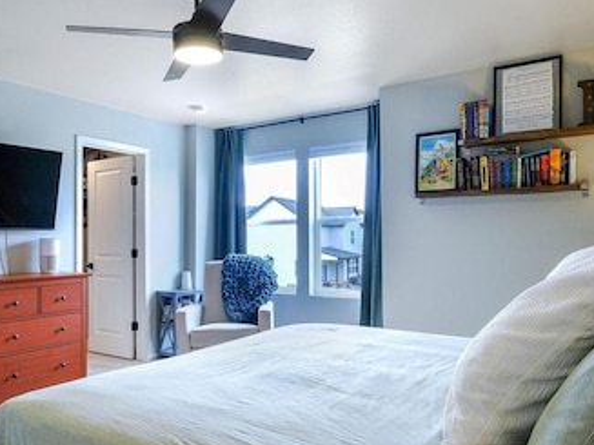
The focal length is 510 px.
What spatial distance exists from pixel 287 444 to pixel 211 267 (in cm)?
369

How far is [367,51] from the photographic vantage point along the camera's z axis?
3.55m

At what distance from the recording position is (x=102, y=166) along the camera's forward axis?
546 centimetres

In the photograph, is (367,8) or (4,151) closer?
(367,8)

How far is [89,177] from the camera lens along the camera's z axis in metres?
5.55

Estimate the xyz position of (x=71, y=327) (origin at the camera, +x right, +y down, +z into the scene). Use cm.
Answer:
(-172, 81, 369)

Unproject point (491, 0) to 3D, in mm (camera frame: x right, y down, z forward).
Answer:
(996, -1144, 2883)

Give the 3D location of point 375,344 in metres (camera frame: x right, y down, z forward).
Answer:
(0.34, 0.56, 2.33)

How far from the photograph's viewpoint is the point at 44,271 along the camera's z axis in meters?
3.84

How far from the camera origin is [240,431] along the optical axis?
1214 mm

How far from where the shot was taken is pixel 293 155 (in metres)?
5.36

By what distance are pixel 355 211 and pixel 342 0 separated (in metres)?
2.51

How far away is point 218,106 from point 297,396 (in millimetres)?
3731

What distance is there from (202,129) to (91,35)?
2564 millimetres

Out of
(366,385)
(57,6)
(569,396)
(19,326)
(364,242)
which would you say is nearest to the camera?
(569,396)

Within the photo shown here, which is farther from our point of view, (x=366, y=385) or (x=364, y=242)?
(x=364, y=242)

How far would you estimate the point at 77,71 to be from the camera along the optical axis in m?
3.72

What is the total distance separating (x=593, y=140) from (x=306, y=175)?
2.48m

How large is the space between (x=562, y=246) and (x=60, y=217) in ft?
12.7

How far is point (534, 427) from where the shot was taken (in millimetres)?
1086

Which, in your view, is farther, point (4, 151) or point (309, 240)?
point (309, 240)

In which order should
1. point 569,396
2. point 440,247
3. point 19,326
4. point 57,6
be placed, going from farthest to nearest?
point 440,247 > point 19,326 > point 57,6 > point 569,396

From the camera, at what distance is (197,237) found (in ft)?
18.0
